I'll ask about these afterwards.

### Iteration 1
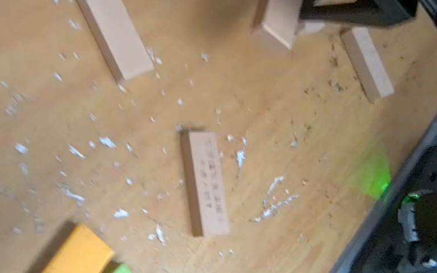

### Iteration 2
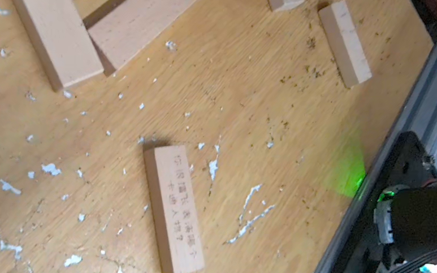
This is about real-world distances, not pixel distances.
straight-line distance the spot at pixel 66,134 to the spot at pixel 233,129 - 134 mm.
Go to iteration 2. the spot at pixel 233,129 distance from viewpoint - 301 mm.
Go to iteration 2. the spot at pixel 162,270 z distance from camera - 238 mm.
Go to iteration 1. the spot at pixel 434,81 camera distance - 537 mm.
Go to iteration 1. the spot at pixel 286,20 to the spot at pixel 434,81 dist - 316 mm.
